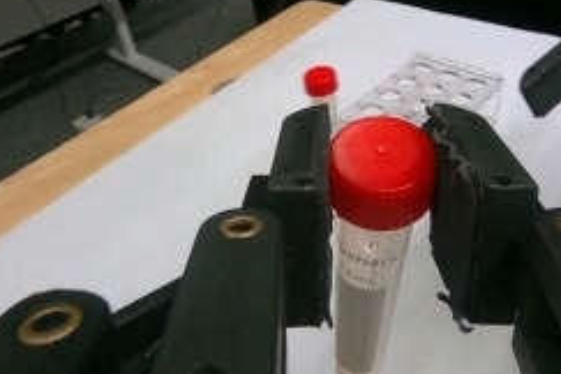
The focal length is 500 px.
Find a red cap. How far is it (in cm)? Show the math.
Position in the image: (382, 158)
Opposite edges: (383, 116), (383, 229)
Apparent size = 229 - 116 = 113 px
Physical size: about 2.0 cm
Depth = focal length * physical size / apparent size = 500 * 2.0 / 113 = 8.8 cm
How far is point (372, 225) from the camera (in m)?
0.09
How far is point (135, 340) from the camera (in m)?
0.06
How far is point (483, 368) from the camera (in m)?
0.29
